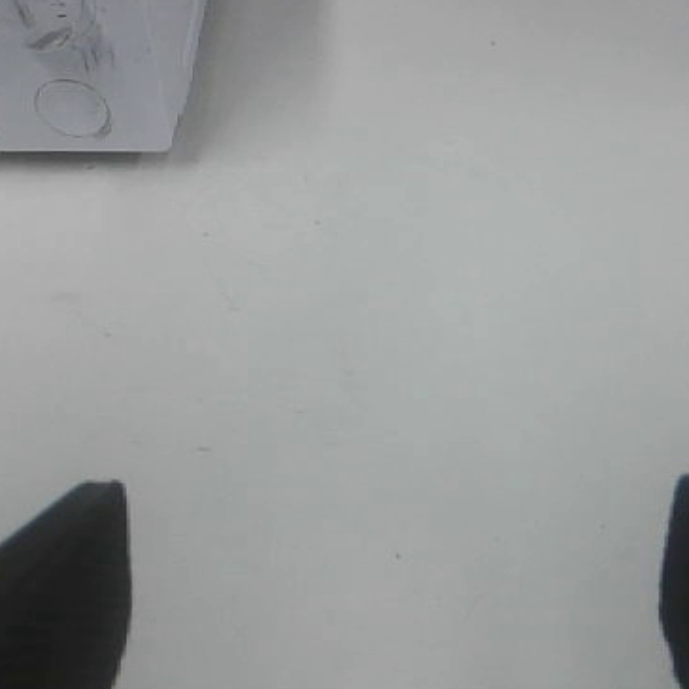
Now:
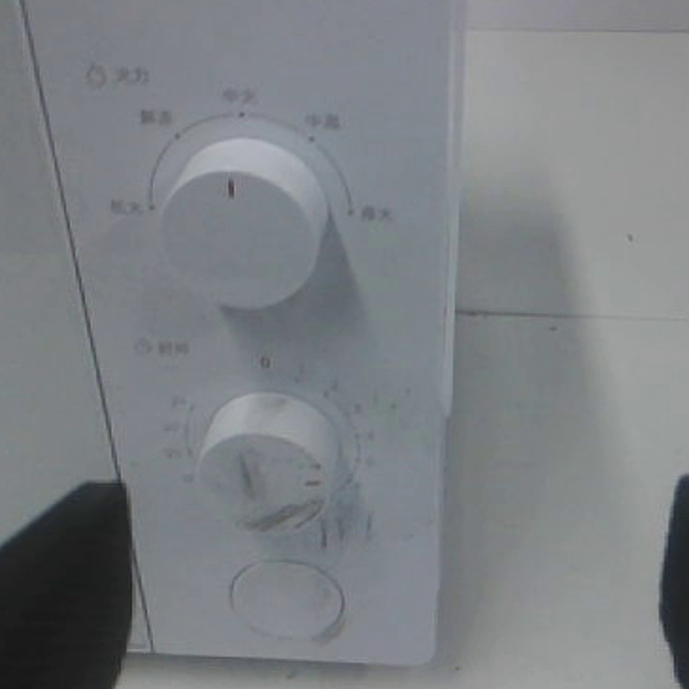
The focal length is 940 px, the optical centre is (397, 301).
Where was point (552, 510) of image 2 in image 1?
[275, 76]
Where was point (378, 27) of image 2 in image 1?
out of view
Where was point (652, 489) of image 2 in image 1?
[346, 62]
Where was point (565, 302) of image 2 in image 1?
out of view
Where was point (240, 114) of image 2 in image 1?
out of view
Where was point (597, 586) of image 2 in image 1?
[294, 117]
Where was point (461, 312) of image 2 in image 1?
out of view
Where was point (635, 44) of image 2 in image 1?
out of view
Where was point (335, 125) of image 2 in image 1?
out of view
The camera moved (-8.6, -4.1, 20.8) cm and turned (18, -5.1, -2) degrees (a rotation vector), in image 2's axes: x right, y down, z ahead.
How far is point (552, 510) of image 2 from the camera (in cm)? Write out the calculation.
In image 1: (275, 76)
Lens distortion: small
Without the rotation = (275, 76) rotated by (-18, 5.1, 2) degrees = (365, 374)
Parallax in x = 365 - 552 = -187 px
Pixels from centre = 365 - 397 = -32 px
Depth = (focal length * move right - pixels from centre * move ahead) / parallax = (940 * (-8.6) - (-32) * 20.8) / (-187) = (-8084 - (-665.6)) / (-187) = -7418.4 / (-187) = 39.7 cm
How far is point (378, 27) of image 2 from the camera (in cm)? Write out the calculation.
In image 1: out of view, so can't triangulate
Depth: about 20.3 cm
